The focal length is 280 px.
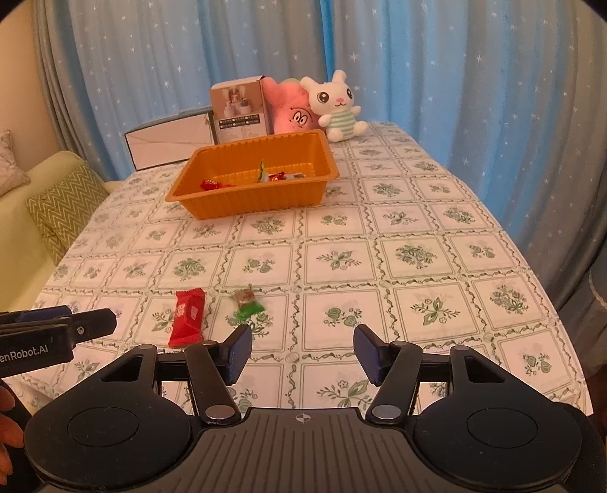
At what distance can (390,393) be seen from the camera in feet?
0.209

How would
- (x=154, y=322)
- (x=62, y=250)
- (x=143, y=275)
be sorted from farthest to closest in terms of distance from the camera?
(x=62, y=250), (x=143, y=275), (x=154, y=322)

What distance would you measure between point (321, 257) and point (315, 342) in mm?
123

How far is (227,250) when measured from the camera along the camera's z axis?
0.387 metres

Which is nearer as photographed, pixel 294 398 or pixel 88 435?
pixel 88 435

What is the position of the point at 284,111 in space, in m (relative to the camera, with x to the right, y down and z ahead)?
(-0.045, -0.381, 0.643)

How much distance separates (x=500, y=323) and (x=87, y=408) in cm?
33.5

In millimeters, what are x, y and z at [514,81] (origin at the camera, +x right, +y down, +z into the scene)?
(678, -580, 573)

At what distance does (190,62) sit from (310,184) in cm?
85.2

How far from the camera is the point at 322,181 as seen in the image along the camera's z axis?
0.390 meters

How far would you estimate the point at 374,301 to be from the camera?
29.7 cm

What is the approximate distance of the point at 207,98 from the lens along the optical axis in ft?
2.980

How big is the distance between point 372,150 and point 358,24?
0.426 meters

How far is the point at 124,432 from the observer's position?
4.3cm

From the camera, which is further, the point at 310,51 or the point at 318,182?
the point at 310,51

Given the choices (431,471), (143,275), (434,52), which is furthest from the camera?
(434,52)

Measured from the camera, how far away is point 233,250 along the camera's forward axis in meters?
0.388

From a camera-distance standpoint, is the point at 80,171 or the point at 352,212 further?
the point at 80,171

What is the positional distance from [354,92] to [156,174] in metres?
0.623

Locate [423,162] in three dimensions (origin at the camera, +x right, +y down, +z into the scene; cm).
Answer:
(25.5, -21.0, 53.4)

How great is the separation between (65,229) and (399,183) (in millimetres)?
1329

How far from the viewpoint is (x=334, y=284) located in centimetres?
32.1

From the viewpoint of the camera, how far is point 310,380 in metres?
0.238
